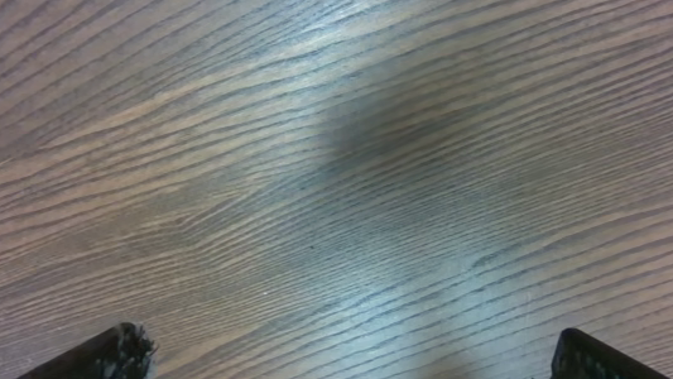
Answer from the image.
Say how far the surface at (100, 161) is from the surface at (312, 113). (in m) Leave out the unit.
0.137
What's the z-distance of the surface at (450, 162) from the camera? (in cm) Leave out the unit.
24.1
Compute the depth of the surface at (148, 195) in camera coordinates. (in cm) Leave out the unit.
26.6
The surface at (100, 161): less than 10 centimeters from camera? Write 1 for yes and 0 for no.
0
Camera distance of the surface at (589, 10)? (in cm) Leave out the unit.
21.0
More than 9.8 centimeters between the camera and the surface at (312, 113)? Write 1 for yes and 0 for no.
1
